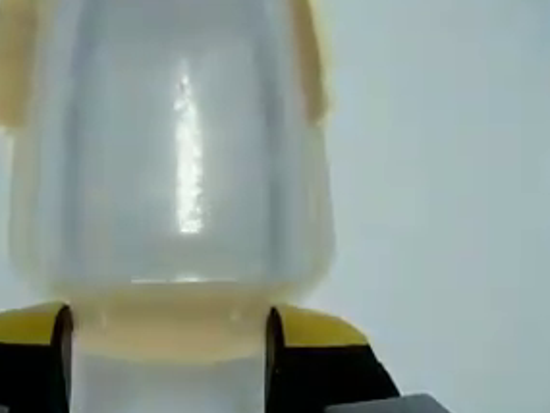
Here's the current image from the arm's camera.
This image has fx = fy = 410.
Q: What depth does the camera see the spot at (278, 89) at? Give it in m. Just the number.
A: 0.171
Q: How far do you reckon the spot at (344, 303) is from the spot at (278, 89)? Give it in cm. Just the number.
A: 11.1
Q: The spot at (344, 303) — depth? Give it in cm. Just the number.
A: 20.7
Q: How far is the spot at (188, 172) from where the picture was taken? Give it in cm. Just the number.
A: 15.6
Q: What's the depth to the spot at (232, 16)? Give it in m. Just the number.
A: 0.169
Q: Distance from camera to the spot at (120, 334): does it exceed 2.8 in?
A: yes
